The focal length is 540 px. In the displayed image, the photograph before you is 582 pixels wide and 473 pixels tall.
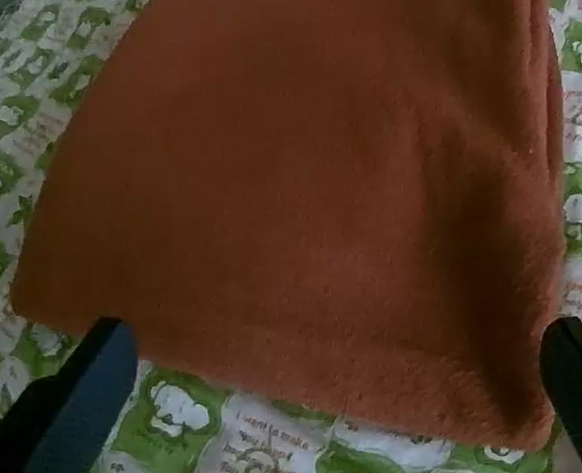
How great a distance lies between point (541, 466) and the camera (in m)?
0.161

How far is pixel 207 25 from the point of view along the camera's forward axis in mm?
257

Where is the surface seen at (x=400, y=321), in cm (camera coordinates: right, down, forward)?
(3.5, 2.8, 17.1)

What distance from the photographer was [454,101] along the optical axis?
19.2 centimetres

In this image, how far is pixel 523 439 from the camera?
146 millimetres

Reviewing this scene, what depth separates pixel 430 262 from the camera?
17.6cm

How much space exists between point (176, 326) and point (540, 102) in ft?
0.517

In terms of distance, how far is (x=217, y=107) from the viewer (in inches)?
8.83

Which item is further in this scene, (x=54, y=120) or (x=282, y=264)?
(x=54, y=120)

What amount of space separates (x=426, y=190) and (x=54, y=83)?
299mm

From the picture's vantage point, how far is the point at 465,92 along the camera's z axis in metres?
0.194

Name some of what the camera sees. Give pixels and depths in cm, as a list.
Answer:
- folded orange cloth [316,158]: 19.9 cm

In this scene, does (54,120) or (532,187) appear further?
(54,120)

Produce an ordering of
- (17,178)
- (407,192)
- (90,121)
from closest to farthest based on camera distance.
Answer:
(407,192)
(90,121)
(17,178)

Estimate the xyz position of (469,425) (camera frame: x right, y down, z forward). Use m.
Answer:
(0.053, 0.059, 0.154)

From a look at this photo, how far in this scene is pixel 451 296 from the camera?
169mm

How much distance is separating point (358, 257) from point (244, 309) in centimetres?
4.2

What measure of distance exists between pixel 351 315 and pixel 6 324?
0.610 feet
